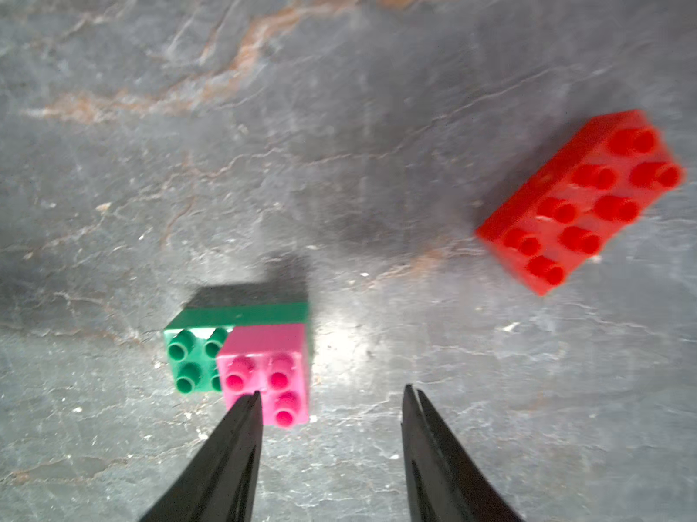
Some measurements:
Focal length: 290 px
[request] Quick check: is the pink brick at (262, 357) more than 4 cm off the gripper's aim line? Reply YES or NO.
[reply] NO.
[request] Straight-line check: does the green brick at (195, 334) lie within 20 cm of the fingertips? Reply YES or NO.
[reply] YES.
